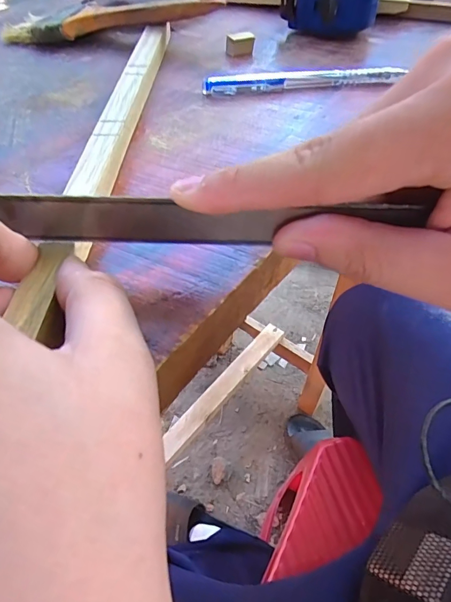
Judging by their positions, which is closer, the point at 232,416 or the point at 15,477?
the point at 15,477

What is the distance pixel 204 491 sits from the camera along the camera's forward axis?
94.4 centimetres

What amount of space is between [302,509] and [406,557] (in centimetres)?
19.4

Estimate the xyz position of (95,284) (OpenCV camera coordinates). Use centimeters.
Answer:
(-4.1, -0.5, 12.8)

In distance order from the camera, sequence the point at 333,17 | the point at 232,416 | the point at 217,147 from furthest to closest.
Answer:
the point at 232,416
the point at 333,17
the point at 217,147

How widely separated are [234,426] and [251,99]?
2.973 ft

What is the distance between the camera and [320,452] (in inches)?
21.63

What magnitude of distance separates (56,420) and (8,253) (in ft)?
0.24

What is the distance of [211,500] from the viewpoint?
92.8 centimetres

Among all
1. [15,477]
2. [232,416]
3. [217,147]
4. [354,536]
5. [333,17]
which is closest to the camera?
[15,477]

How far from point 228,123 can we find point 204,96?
0.132 ft

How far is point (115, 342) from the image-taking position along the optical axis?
4.20 inches

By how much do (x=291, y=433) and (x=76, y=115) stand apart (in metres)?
0.91

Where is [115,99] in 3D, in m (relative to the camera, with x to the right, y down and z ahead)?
(-0.063, -0.115, 0.233)

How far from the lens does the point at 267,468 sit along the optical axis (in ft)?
3.20

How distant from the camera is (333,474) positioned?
52.7 centimetres

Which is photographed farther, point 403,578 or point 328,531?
point 328,531

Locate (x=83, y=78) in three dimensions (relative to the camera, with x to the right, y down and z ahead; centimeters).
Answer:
(-10.0, -15.7, 28.7)

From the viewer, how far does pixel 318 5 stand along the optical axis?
0.31 metres

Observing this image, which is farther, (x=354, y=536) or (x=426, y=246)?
(x=354, y=536)

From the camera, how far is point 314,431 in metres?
0.99

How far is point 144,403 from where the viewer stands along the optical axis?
9.8 cm

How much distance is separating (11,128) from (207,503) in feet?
2.91
